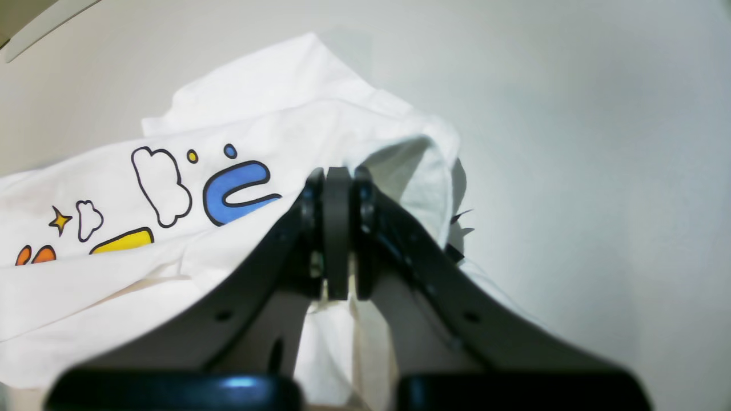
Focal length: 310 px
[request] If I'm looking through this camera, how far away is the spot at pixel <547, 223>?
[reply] 18 cm
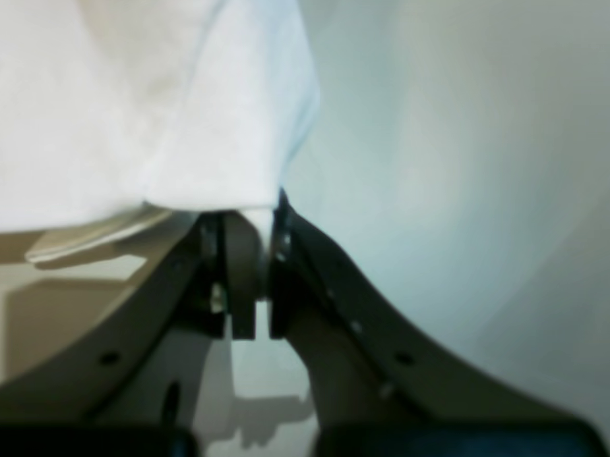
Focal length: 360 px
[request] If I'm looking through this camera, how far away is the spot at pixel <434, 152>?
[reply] 20 cm
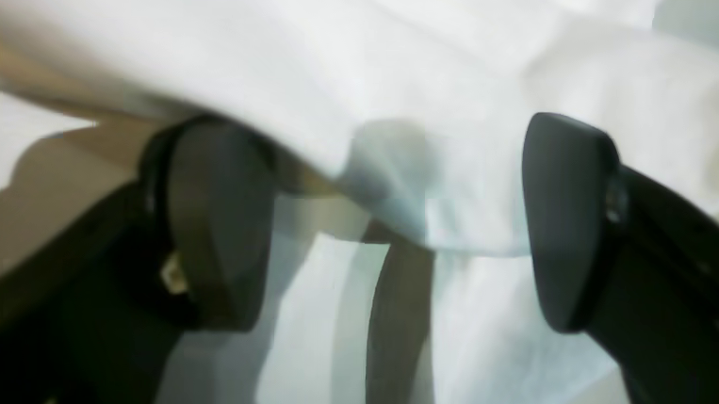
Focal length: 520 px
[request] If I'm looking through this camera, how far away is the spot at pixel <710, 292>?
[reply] 6 cm
